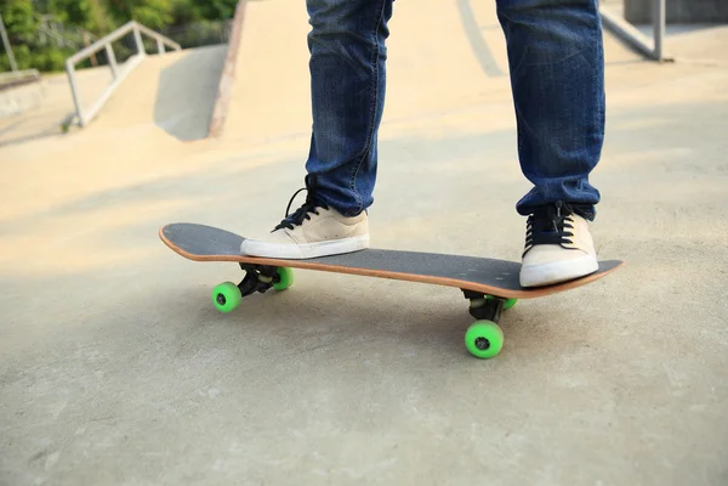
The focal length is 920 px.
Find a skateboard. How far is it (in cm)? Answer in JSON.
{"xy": [377, 263], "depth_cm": 158.4}
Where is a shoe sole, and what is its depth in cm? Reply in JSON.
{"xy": [303, 248], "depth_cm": 163.8}
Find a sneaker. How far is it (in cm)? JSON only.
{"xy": [311, 232], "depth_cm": 164.4}
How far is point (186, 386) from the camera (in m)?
1.444
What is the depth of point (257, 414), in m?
1.357
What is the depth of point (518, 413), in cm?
130.1
